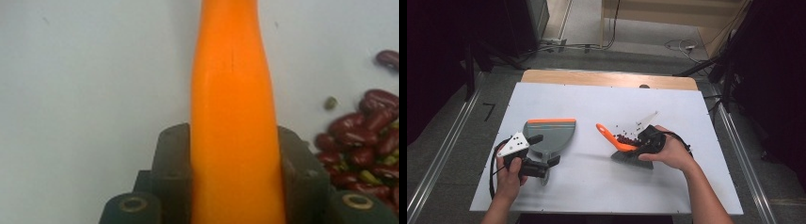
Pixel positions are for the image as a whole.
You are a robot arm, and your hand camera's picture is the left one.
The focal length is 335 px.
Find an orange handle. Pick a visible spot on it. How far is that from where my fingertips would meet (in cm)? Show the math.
Where the fingertips would meet: at (227, 175), depth ≈ 11.2 cm
Orange handle: at (232, 163), depth ≈ 8.3 cm
Ahead = object depth - fingertip depth = 8.3 - 11.2 = -2.9 cm
Right of the fingertips ≈ -0.1 cm
Down from the fingertips ≈ -0.5 cm
Distance = √(ahead² + right² + down²) = √((-2.9)² + (-0.1)² + (-0.5)²) = 2.9 cm
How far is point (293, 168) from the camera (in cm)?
8.0
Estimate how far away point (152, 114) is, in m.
0.167
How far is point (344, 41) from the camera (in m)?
0.158
